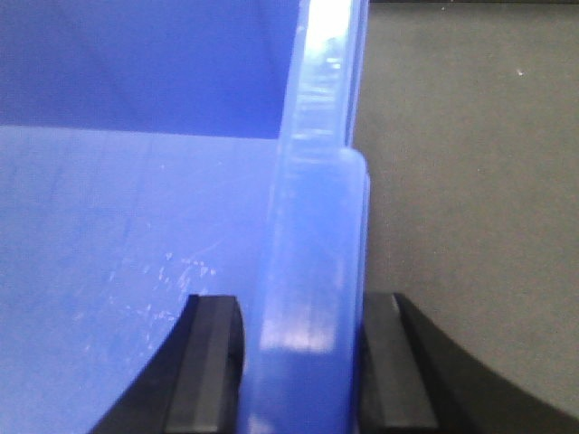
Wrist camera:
Q1. Is the separation between the conveyor at (469, 181) and the camera under 30 cm? (yes/no)
A1. no

Q2. Camera-to-point at (431, 419) range?
A2. Around 7.7 cm.

Q3. Tell me how far it is between the point at (507, 40) and the conveyor at (469, 181).
A3. Around 32.0 cm.

Q4. camera to the point at (507, 40) distance pls
A4. 76.6 cm or so.

